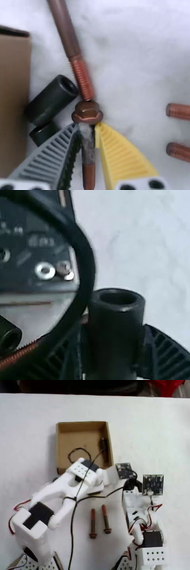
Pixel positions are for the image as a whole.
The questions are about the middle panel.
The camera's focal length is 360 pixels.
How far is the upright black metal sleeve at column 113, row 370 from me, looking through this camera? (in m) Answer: 0.13 m, roughly.
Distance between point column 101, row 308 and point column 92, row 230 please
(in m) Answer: About 0.16 m, straight-line.
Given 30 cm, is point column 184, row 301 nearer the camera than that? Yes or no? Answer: yes
